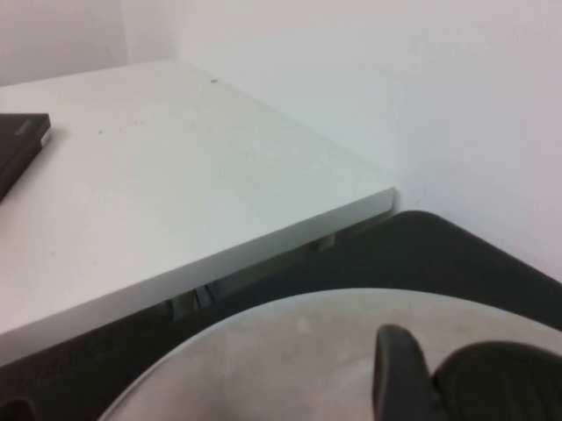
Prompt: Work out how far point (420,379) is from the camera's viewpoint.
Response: roughly 9.0 cm

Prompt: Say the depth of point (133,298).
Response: roughly 36.3 cm

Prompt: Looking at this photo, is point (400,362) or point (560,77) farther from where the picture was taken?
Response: point (560,77)

